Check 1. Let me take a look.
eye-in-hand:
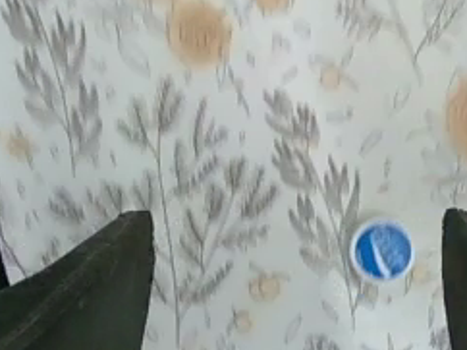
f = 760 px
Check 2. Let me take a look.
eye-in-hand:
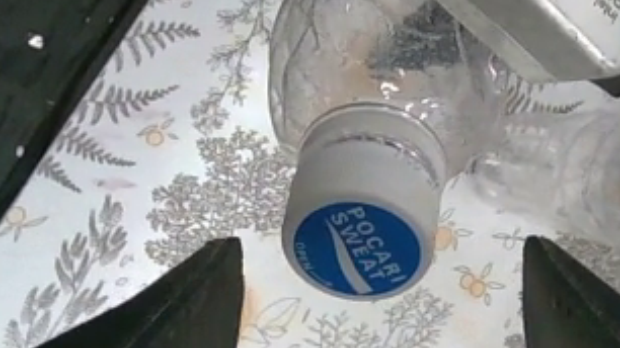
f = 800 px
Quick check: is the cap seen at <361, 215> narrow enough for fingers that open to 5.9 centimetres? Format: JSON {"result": true}
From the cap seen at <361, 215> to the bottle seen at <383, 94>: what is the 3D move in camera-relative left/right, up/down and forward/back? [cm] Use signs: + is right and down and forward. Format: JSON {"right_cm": 0.4, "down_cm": -2.4, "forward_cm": 1.8}
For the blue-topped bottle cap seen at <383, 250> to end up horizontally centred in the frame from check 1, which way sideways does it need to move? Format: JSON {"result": "left"}
